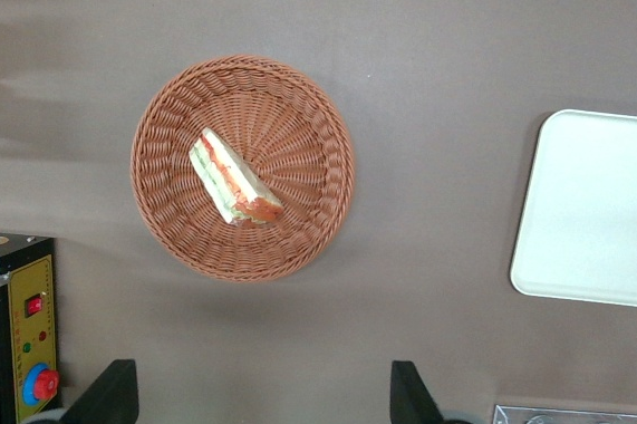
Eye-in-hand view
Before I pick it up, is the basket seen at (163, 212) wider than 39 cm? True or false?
false
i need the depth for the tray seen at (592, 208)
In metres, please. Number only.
0.607
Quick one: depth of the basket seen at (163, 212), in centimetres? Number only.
60.1
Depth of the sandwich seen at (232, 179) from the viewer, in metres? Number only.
0.521
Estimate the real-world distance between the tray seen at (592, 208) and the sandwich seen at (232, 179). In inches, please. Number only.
19.8
